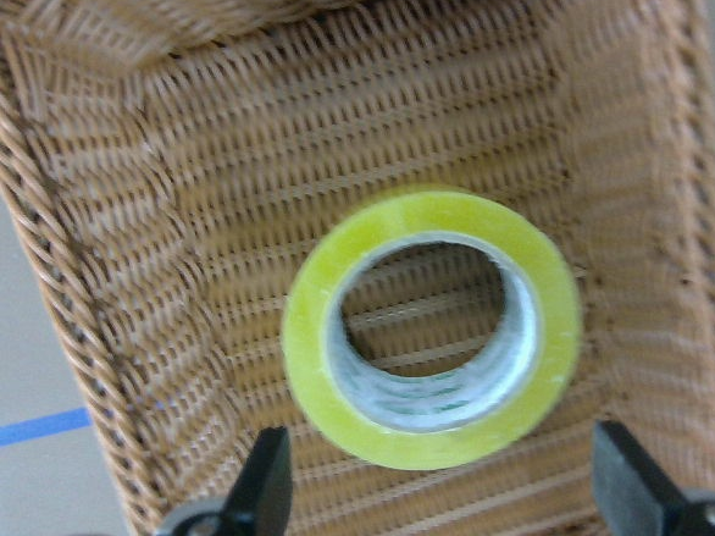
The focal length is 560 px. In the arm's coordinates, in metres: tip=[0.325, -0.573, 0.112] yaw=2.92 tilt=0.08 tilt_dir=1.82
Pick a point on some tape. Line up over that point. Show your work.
Tape: pixel (448, 419)
Where the gripper would land: (412, 331)
Gap right in the picture: about 0.011 m
Gap up in the picture: about -0.020 m
Picture right, in the arm's axes = (cos(yaw), sin(yaw)) = (cos(2.92), sin(2.92)) = (-0.976, 0.220)
Picture up, in the arm's axes = (-sin(yaw), cos(yaw)) = (-0.220, -0.976)
Move = gap right * picture right + gap up * picture up = 0.011 * (-0.976, 0.220) + (-0.020) * (-0.220, -0.976) = (-0.006, 0.022) m
Target = tip + move = (0.325, -0.573) + (-0.006, 0.022) = (0.319, -0.551) m
Distance to move = sqrt((-0.006)^2 + 0.022^2) = 0.023 m
Lined up before the move (within 0.02 m)? 0.023 >= 0.02, so no
